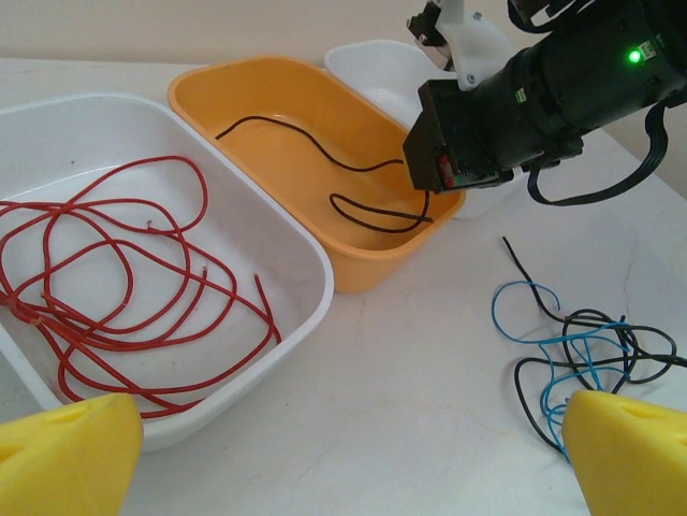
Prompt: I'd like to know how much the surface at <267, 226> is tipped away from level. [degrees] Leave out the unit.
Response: 84

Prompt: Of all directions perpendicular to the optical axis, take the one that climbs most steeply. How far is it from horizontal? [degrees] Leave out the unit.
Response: 42

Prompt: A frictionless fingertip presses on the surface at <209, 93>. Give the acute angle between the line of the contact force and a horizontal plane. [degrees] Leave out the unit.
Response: 11

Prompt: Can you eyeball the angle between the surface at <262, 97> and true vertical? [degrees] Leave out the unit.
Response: 9

